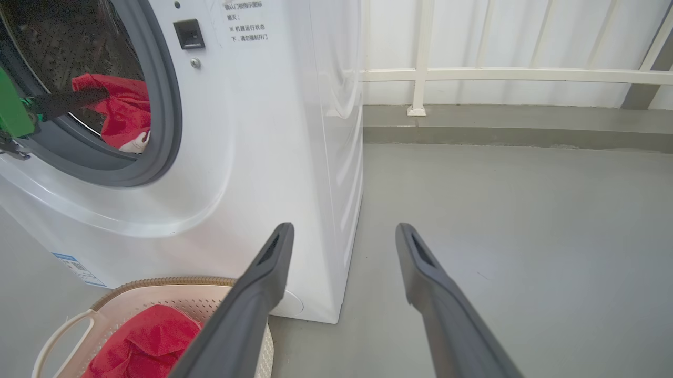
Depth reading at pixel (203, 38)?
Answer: 20.7 cm
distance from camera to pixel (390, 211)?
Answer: 67.2 cm
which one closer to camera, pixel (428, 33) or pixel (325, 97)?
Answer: pixel (325, 97)
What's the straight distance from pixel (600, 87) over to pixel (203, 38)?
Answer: 134.4 cm
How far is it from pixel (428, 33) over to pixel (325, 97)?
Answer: 75.3 cm
